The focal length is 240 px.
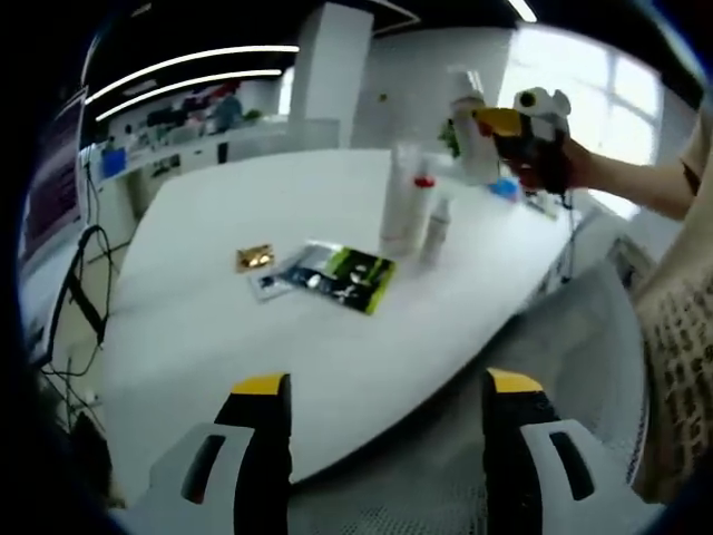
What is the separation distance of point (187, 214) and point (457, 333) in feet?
2.084

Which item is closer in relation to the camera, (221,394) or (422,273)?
(221,394)

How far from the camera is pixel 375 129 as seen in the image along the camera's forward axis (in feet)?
9.507

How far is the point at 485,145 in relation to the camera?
17.1cm

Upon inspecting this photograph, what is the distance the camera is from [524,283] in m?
0.395

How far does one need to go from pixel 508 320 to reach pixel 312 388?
0.931 ft

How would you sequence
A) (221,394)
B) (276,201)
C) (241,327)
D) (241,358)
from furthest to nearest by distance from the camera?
(276,201) > (241,327) > (241,358) > (221,394)

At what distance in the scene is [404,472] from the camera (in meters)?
0.149

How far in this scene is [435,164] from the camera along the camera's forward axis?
118.4 centimetres

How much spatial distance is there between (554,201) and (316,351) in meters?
1.330

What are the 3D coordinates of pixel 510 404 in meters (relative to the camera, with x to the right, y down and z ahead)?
(0.054, 0.053, 0.075)

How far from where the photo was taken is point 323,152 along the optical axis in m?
1.070

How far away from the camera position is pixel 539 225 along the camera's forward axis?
27.79 inches

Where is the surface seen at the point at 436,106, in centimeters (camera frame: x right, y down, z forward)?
(65.7, -194.8, 219.3)

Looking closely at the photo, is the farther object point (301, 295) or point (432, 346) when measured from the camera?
point (301, 295)

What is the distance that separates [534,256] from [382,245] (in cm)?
39.1

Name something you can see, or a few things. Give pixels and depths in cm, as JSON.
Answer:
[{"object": "white tube", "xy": [398, 206], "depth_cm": 34.6}, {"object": "red-capped bottle", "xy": [423, 200], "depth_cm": 36.4}, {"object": "small white bottle", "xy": [439, 229], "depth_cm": 35.0}, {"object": "white table", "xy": [202, 334], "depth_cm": 21.7}, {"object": "green-black packet", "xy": [351, 273], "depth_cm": 34.2}]

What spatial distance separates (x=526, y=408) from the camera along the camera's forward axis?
69 millimetres
